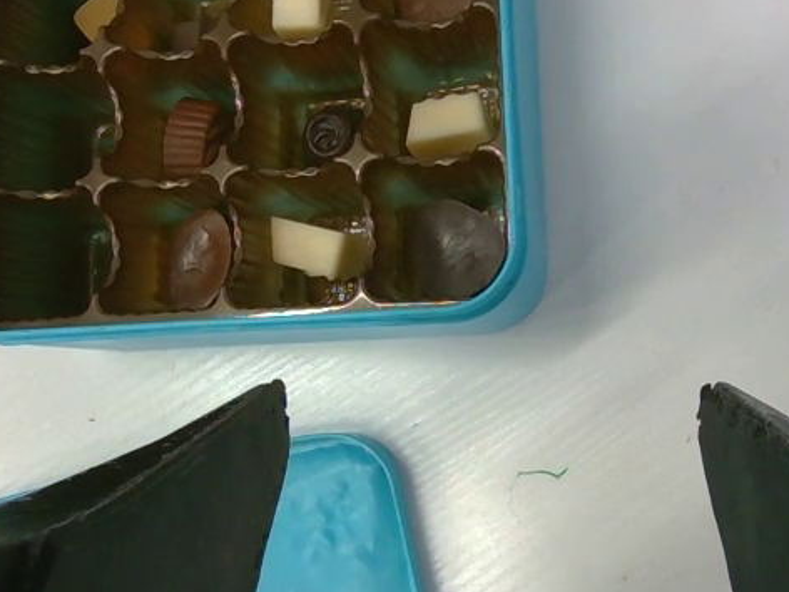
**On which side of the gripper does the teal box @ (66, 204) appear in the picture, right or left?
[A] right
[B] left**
B

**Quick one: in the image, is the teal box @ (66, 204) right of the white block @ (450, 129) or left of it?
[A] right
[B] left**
B

